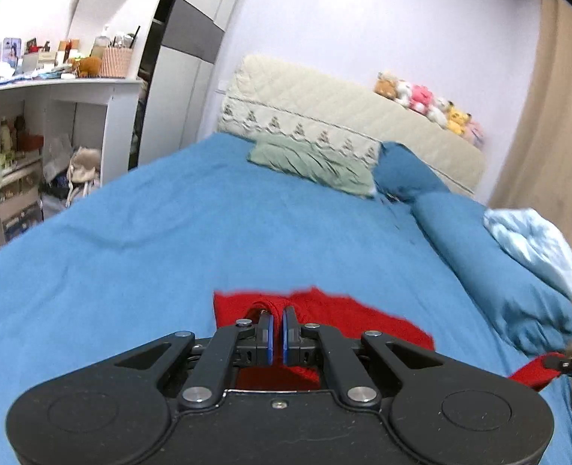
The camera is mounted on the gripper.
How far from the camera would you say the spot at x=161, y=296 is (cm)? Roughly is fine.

41 cm or so.

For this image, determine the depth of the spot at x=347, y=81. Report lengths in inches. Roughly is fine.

It's roughly 60 in from the lens.

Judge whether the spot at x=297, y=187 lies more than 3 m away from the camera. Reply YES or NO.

NO

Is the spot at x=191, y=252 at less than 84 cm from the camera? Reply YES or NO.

YES

